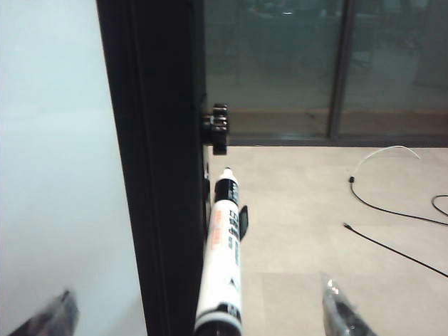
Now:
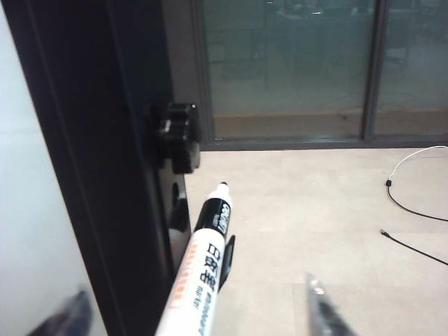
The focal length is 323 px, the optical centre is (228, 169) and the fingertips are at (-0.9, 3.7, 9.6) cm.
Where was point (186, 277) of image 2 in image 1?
[219, 231]
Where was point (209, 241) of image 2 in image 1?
[229, 208]
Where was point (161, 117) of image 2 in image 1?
[205, 113]
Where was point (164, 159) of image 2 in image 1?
[203, 144]
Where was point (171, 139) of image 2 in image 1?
[216, 129]
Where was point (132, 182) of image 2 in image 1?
[188, 159]
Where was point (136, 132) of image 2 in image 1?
[196, 124]
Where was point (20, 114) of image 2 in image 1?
[100, 105]
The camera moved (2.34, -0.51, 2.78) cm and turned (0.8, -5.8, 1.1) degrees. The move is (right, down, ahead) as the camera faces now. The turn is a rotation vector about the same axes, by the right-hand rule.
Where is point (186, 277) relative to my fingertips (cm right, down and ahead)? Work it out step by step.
Same point in image 1: (219, 231)
Lens distortion: small
With the camera's turn undone = (219, 231) rotated by (-0.8, 5.8, -1.1) degrees = (253, 236)
Parallax in x = 253 - 186 = 67 px
Pixels from centre = 253 - 228 = 25 px
Depth = (focal length * move right - pixels from centre * move ahead) / parallax = (323 * 2.34 - 25 * 2.78) / 67 = (755.82 - 69.5) / 67 = 686.32 / 67 = 10.2 cm
Right of the camera = (x - centre x) * depth / focal length = (186 - 228) * 10.2 / 323 = -1.3 cm
Down from the camera = (y - centre y) * depth / focal length = (277 - 169) * 10.2 / 323 = 3.4 cm
Offset = (right, down, depth) - fingertips = (-1.3, 3.4, 10.2) - (-0.9, 3.7, 9.6) = (-0.4, -0.3, 0.6) cm
Would closing now pinch that exact spot? maybe
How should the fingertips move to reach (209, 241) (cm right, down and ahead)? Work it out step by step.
Same point in image 1: (229, 208)
Lens distortion: small
With the camera's turn undone = (229, 208) rotated by (-0.8, 5.8, -1.1) degrees = (263, 212)
Parallax in x = 263 - 209 = 54 px
Pixels from centre = 263 - 228 = 35 px
Depth = (focal length * move right - pixels from centre * move ahead) / parallax = (323 * 2.34 - 35 * 2.78) / 54 = (755.82 - 97.3) / 54 = 658.52 / 54 = 12.2 cm
Right of the camera = (x - centre x) * depth / focal length = (209 - 228) * 12.2 / 323 = -0.7 cm
Down from the camera = (y - centre y) * depth / focal length = (241 - 169) * 12.2 / 323 = 2.7 cm
Offset = (right, down, depth) - fingertips = (-0.7, 2.7, 12.2) - (-0.9, 3.7, 9.6) = (0.2, -1.0, 2.6) cm
Would closing now pinch that exact spot? no
